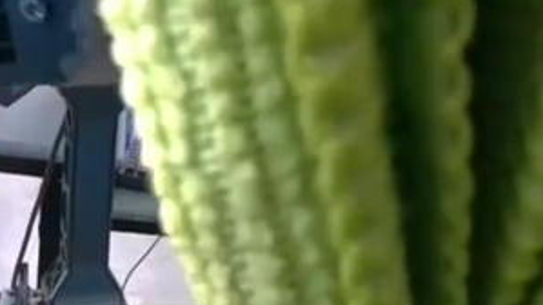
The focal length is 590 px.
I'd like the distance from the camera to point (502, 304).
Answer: 57 mm
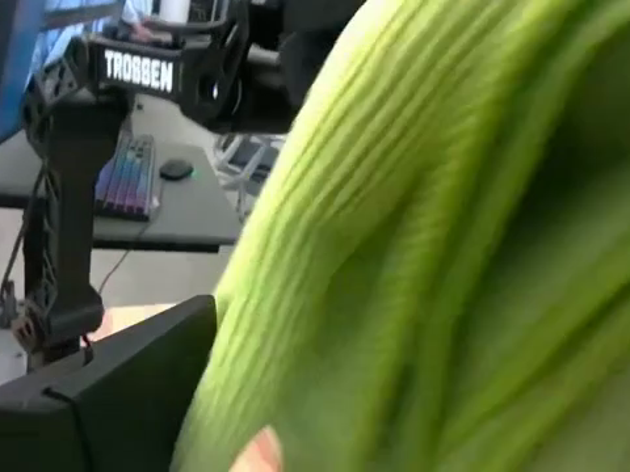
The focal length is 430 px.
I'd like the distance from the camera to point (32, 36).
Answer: 660 mm
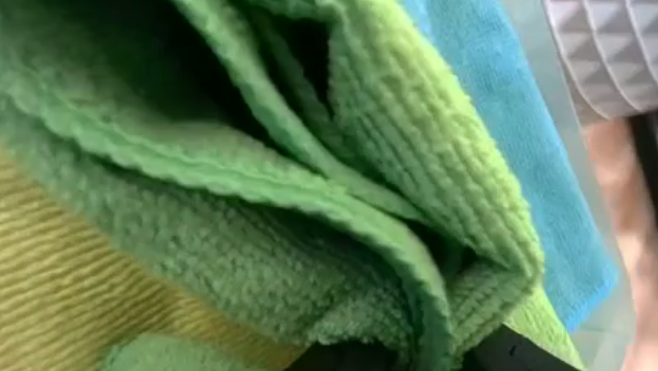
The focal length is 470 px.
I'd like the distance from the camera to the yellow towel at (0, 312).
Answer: 93 mm
